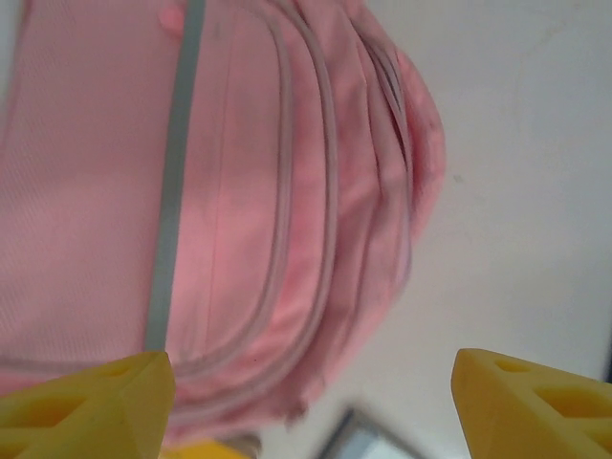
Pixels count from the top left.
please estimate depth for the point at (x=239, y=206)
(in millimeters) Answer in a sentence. The distance from the camera to the point at (x=239, y=206) is 193 millimeters.
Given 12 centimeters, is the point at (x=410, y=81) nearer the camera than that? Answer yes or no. no
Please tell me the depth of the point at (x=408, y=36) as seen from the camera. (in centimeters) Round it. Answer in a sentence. The camera is separated from the point at (x=408, y=36) by 30 centimeters.
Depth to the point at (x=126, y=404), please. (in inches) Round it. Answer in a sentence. The depth of the point at (x=126, y=404) is 3 inches.
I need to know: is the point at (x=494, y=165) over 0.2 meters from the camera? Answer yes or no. yes
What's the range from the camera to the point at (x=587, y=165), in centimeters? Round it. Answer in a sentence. The depth of the point at (x=587, y=165) is 30 centimeters.
